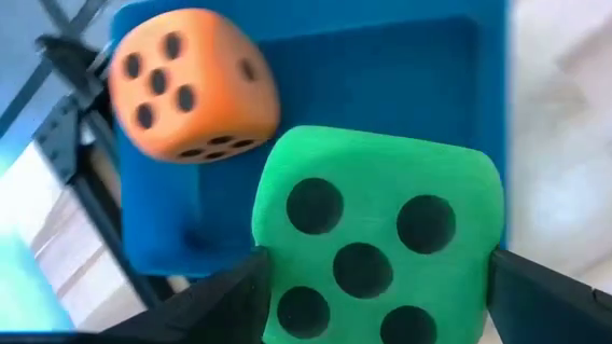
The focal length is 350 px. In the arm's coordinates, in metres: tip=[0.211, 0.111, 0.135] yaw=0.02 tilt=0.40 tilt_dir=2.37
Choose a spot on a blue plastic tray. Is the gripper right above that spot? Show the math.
Blue plastic tray: at (389, 65)
Spot straight below the gripper: (380, 257)
Error right in the image: about -0.024 m, after correcting for the viewing angle (in raw pixels, the point is right of the landing spot)
Error up in the image: about 0.104 m
Image right, in the arm's axes = (cos(yaw), sin(yaw)) = (cos(0.02), sin(0.02)) = (1.000, 0.020)
Image up, in the arm's axes = (-sin(yaw), cos(yaw)) = (-0.020, 1.000)
Move = error right * image right + error up * image up = -0.024 * (1.000, 0.020) + 0.104 * (-0.020, 1.000) = (-0.026, 0.104) m
Goal = tip + move = (0.211, 0.111) + (-0.026, 0.104) = (0.185, 0.215) m
Distance to move = sqrt((-0.026)^2 + 0.104^2) = 0.107 m
Lined up (within 0.02 m)? 0.107 >= 0.02, so no
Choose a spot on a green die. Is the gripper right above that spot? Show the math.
Green die: at (379, 210)
Spot straight below the gripper: (380, 257)
Error right in the image: about 0.002 m
Error up in the image: about 0.015 m
Image right, in the arm's axes = (cos(yaw), sin(yaw)) = (cos(0.02), sin(0.02)) = (1.000, 0.020)
Image up, in the arm's axes = (-sin(yaw), cos(yaw)) = (-0.020, 1.000)
Move = error right * image right + error up * image up = 0.002 * (1.000, 0.020) + 0.015 * (-0.020, 1.000) = (0.002, 0.015) m
Goal = tip + move = (0.211, 0.111) + (0.002, 0.015) = (0.213, 0.126) m
Distance to move = sqrt(0.002^2 + 0.015^2) = 0.015 m
Lined up (within 0.02 m)? 0.015 < 0.02, so yes
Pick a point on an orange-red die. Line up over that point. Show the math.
Orange-red die: at (195, 95)
Spot straight below the gripper: (380, 257)
Error right in the image: about -0.124 m
Error up in the image: about 0.072 m
Image right, in the arm's axes = (cos(yaw), sin(yaw)) = (cos(0.02), sin(0.02)) = (1.000, 0.020)
Image up, in the arm's axes = (-sin(yaw), cos(yaw)) = (-0.020, 1.000)
Move = error right * image right + error up * image up = -0.124 * (1.000, 0.020) + 0.072 * (-0.020, 1.000) = (-0.125, 0.070) m
Goal = tip + move = (0.211, 0.111) + (-0.125, 0.070) = (0.086, 0.181) m
Distance to move = sqrt((-0.125)^2 + 0.070^2) = 0.143 m
Lined up to begin with (within 0.02 m)? 0.143 >= 0.02, so no
